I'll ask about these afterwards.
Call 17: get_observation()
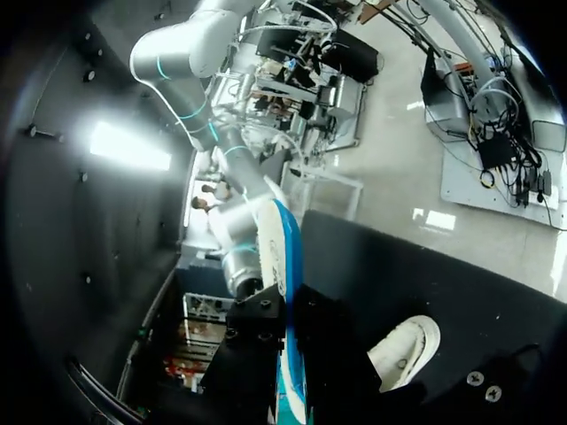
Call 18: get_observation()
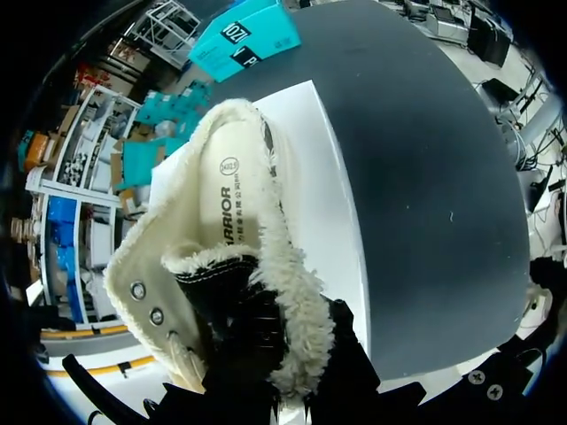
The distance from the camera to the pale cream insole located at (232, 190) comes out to eleven centimetres.
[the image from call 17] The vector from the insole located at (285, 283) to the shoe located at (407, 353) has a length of twenty-eight centimetres.
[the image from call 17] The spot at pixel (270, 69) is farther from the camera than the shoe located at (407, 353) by two hundred eighty-three centimetres.
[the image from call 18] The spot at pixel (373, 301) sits twenty-three centimetres from the camera.
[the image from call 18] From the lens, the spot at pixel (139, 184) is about one hundred thirteen centimetres away.
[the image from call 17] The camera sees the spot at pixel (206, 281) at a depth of one hundred seventy-four centimetres.
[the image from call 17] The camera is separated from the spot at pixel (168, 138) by three hundred ten centimetres.
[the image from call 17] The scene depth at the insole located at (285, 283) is ten centimetres.
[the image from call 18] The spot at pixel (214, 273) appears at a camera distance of seven centimetres.
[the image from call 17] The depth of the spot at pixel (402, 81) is one hundred two centimetres.
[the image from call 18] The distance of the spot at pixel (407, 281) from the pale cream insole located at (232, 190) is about twenty-five centimetres.
